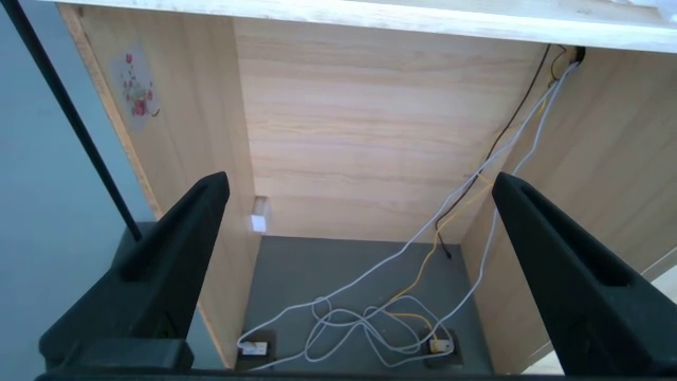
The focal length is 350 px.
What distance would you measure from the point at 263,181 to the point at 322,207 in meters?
0.220

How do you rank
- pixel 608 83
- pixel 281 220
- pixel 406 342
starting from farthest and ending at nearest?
1. pixel 281 220
2. pixel 406 342
3. pixel 608 83

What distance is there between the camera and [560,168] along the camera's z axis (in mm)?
836

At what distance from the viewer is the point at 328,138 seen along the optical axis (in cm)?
100.1

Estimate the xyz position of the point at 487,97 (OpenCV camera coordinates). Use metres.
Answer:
(0.387, -0.257, 0.914)

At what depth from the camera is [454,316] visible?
1172 mm

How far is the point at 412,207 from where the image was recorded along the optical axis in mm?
1216

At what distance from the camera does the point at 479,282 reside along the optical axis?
46.88 inches

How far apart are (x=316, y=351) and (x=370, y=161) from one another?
599 millimetres

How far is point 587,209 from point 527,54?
0.381m

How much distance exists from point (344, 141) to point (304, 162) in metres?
0.143

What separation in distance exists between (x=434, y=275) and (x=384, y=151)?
1.677 ft

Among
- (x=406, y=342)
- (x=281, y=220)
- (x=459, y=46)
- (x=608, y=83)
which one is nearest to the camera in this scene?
(x=608, y=83)

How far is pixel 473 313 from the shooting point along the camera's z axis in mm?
1185

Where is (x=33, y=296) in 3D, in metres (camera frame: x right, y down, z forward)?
(-1.038, 0.339, 1.205)

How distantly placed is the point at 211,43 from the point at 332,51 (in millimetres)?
290

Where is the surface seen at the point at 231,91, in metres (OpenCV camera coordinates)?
(-0.246, -0.243, 0.812)

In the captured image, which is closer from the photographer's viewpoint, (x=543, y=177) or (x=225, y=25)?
(x=225, y=25)

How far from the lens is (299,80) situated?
876mm

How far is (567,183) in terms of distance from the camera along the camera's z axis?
2.663ft

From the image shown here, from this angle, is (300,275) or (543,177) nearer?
(543,177)

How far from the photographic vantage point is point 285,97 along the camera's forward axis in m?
0.909

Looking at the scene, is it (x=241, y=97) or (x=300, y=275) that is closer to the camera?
(x=241, y=97)
